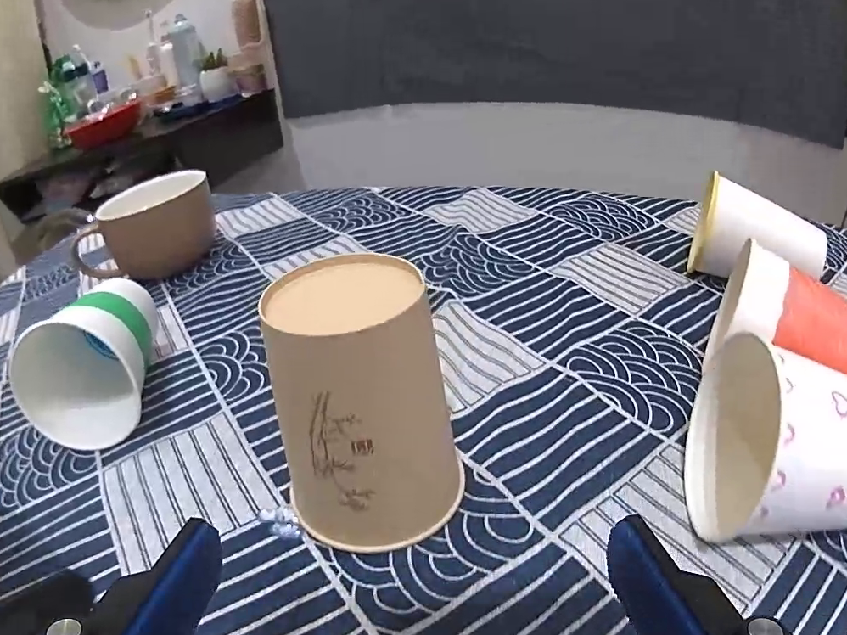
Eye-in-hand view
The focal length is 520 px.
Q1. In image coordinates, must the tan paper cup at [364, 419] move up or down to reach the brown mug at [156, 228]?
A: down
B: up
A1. B

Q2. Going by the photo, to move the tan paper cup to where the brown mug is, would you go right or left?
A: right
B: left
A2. B

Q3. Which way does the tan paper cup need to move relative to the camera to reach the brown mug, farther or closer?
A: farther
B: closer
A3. A

